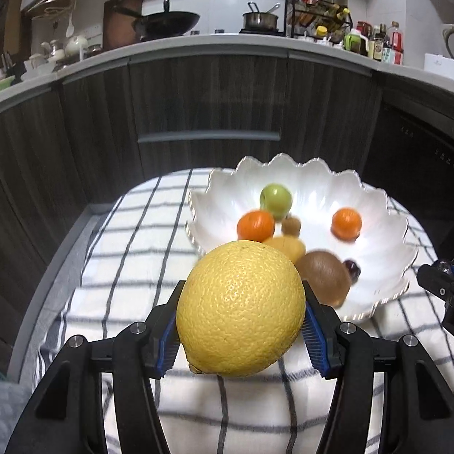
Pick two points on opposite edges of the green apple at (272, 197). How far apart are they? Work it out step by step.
Actual size ≈ 4.8 cm
Edge pixels: (262, 190), (289, 210)
Size in the image = √((289 - 262)² + (210 - 190)²) = 34 px
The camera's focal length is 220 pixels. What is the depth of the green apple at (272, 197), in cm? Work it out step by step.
Distance from the camera = focal length · actual size / size in the image = 220 · 4.8 / 34 = 31.1 cm
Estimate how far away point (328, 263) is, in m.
0.210
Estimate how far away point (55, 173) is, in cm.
71.5
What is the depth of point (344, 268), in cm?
21.2
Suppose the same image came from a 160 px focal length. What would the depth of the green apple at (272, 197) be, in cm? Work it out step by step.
Distance from the camera = focal length · actual size / size in the image = 160 · 4.8 / 34 = 22.6 cm
